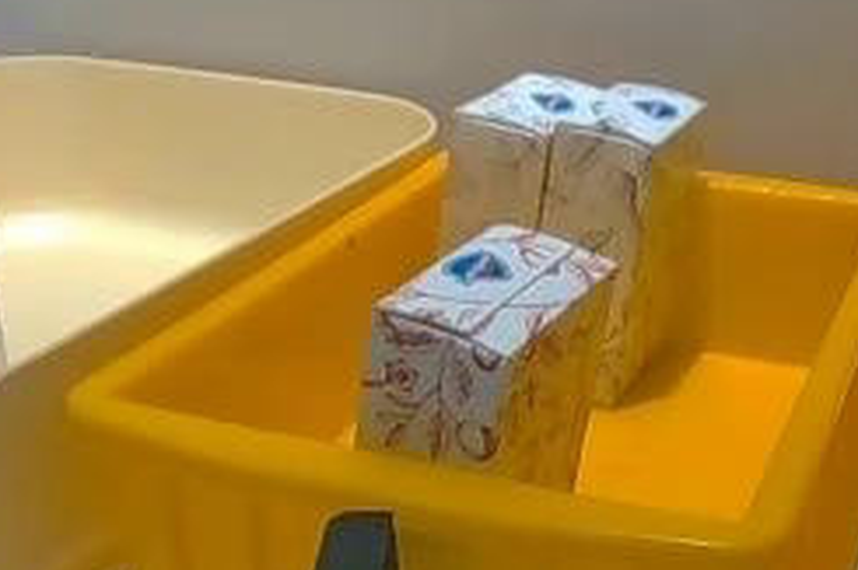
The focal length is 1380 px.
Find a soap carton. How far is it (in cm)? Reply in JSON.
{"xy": [621, 162], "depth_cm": 44.4}
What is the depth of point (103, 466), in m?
0.34
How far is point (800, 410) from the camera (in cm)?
34.1
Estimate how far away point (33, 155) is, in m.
0.63
